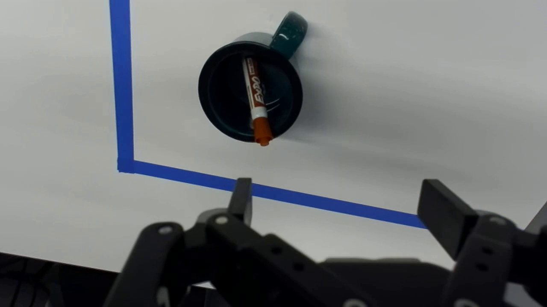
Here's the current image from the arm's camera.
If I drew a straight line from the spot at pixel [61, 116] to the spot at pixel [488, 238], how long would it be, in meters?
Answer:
Straight line: 0.497 meters.
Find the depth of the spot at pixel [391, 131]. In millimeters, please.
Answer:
417 millimeters from the camera.
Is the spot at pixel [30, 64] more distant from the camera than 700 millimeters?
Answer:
Nope.
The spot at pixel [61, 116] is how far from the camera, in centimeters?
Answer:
43.2 centimeters, roughly.
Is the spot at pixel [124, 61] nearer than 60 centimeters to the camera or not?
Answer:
Yep.
